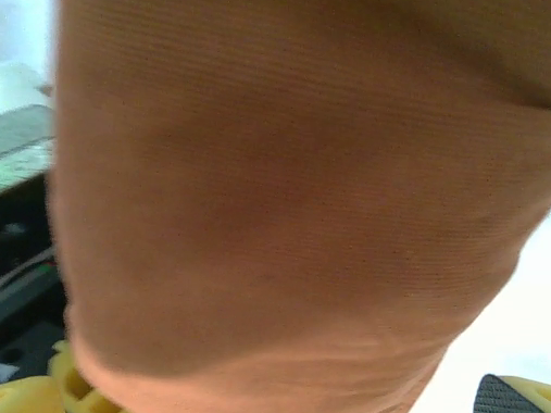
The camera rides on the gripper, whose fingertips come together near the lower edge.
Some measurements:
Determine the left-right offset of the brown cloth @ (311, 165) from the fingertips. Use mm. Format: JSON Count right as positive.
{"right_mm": 5}
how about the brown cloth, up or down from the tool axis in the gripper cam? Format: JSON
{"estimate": "up"}
